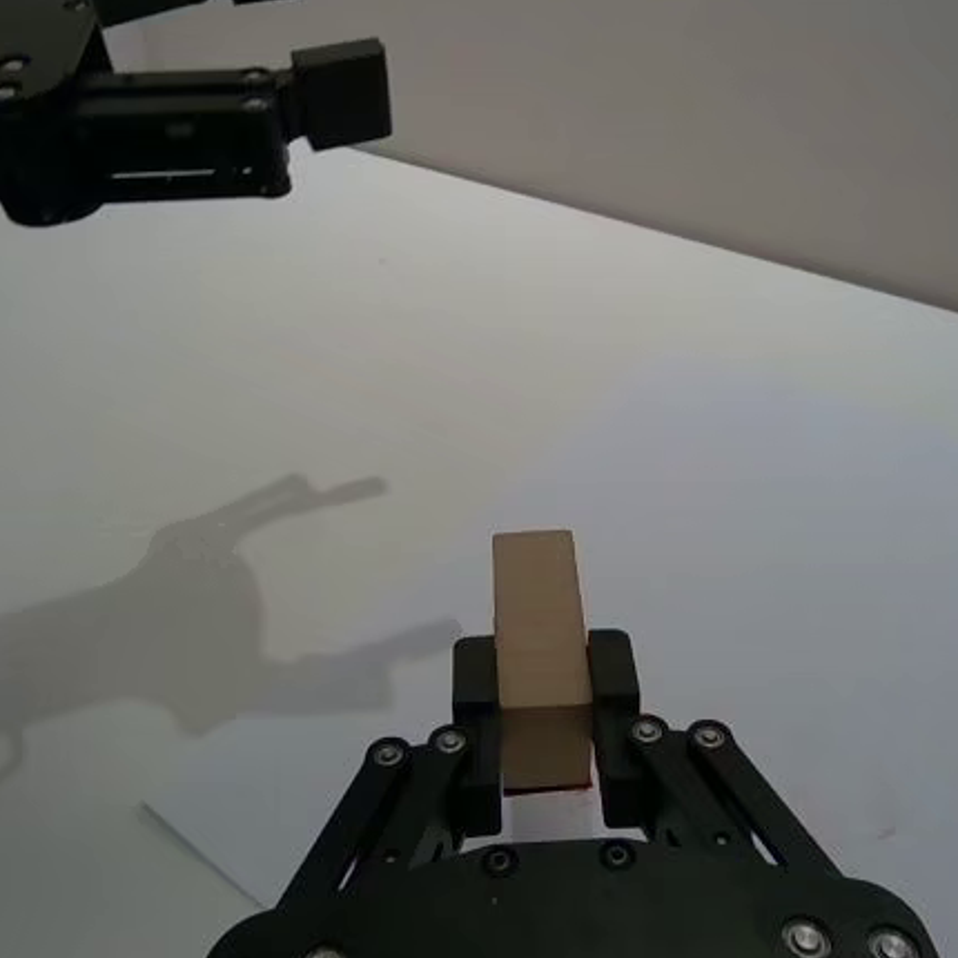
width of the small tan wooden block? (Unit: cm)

1.7 cm

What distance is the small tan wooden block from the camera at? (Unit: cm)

16.2 cm

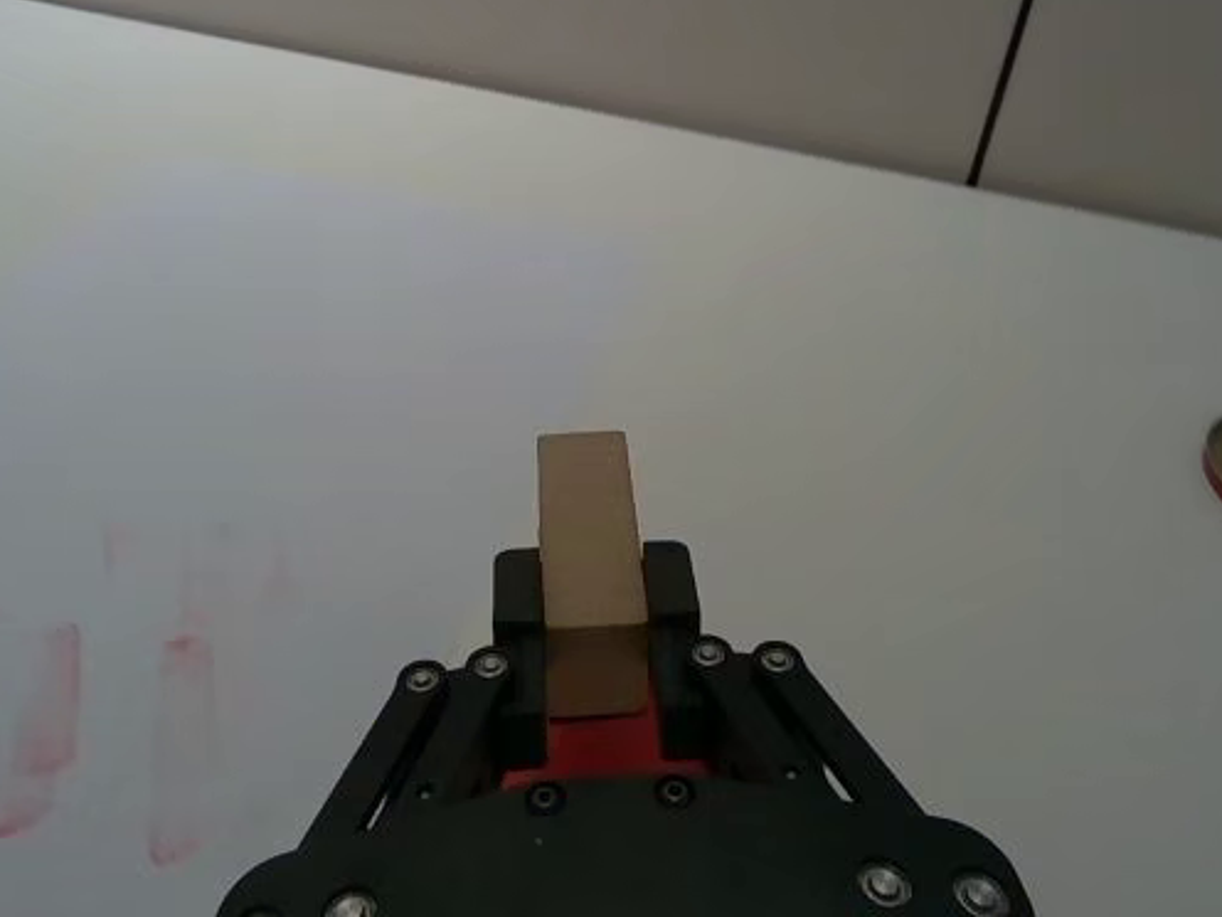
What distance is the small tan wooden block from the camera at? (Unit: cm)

16.2 cm

